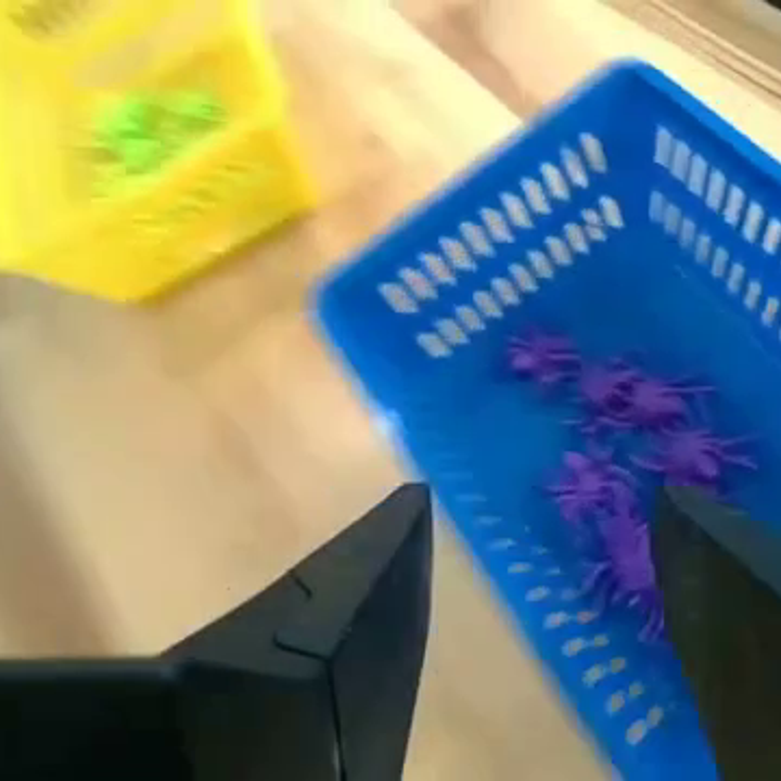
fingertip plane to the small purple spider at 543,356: 12.2 centimetres
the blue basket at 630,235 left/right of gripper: right
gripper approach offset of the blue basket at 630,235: 13.8 centimetres
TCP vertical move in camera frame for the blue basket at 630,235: up
